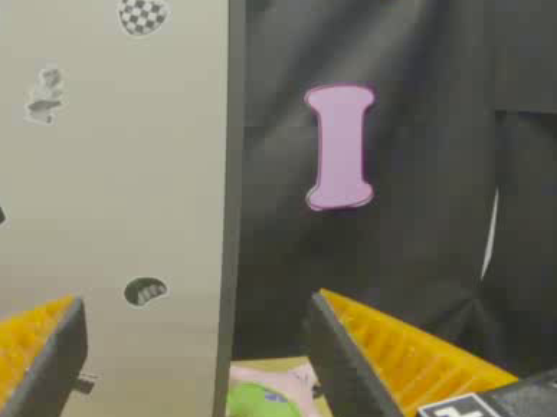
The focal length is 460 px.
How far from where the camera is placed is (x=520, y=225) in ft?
3.341

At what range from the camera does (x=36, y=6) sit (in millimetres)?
369

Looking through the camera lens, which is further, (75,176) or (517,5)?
(517,5)

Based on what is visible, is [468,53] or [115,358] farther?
[468,53]

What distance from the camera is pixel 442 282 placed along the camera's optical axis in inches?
44.66

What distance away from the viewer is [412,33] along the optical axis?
936 millimetres

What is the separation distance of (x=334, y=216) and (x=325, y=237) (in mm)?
57

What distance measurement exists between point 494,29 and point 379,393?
115.7cm

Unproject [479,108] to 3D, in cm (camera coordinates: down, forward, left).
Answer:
(-25.0, 103.7, -50.3)

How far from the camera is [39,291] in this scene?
442mm

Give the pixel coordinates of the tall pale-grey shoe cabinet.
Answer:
[64, 144]

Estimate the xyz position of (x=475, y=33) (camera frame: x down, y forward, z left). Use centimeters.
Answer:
(-45.1, 98.7, -50.6)

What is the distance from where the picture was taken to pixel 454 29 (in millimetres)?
977

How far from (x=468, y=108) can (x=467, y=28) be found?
222 millimetres

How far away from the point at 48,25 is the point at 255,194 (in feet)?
2.063

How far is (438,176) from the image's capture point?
1055mm

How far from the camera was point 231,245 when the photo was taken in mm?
471

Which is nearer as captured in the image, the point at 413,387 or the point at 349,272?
the point at 413,387
